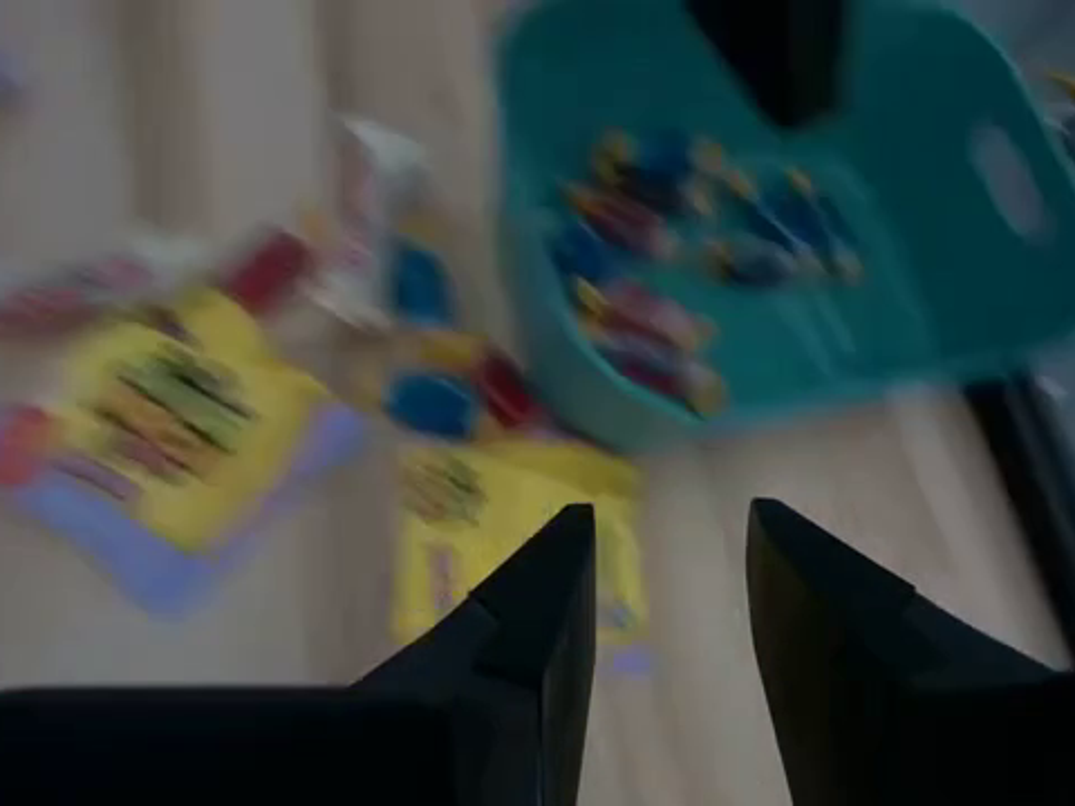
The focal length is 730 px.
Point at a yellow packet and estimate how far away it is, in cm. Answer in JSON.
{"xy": [182, 413], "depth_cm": 21.8}
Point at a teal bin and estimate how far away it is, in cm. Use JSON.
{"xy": [932, 157], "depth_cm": 30.5}
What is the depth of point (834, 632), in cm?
7.1
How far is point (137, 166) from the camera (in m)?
0.25
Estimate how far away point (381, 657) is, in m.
0.22
